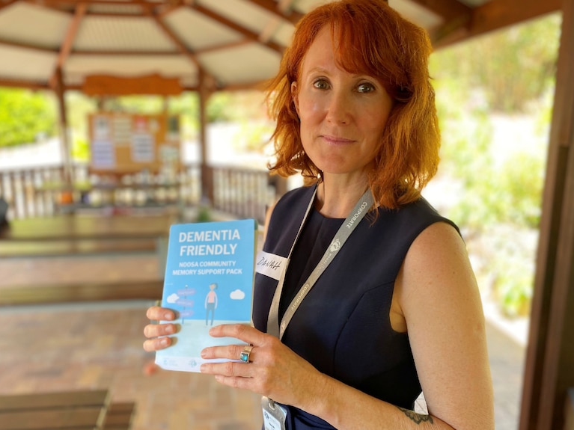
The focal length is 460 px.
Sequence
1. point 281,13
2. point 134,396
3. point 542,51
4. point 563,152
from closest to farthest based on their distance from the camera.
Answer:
point 563,152, point 134,396, point 281,13, point 542,51

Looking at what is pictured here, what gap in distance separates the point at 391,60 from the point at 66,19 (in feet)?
22.7

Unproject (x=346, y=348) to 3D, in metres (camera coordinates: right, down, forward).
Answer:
(0.13, 0.29, 0.99)

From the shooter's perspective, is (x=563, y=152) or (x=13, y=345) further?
(x=13, y=345)

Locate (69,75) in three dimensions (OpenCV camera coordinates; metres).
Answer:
(-3.98, -2.57, 8.29)

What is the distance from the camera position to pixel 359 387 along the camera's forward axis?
100 cm

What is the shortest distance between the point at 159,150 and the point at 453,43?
5252 millimetres

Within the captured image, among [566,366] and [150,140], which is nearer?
[566,366]

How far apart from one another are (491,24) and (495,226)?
13.3ft

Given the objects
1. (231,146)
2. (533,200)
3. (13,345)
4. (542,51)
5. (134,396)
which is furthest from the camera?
(231,146)

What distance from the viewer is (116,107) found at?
13917mm

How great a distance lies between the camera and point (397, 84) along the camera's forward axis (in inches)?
39.7

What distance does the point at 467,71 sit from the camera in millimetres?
12505

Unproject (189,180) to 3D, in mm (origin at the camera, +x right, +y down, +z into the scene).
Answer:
(-1833, -649, 8576)

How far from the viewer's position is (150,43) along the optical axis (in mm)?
7570

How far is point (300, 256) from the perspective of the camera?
44.7 inches

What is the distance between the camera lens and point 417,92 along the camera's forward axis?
1.00 meters

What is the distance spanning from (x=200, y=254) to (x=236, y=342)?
218mm

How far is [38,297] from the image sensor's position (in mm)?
2966

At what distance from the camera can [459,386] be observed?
0.88 m

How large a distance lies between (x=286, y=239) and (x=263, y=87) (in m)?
0.46

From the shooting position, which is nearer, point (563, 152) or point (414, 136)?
point (414, 136)

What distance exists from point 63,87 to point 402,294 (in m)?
8.51
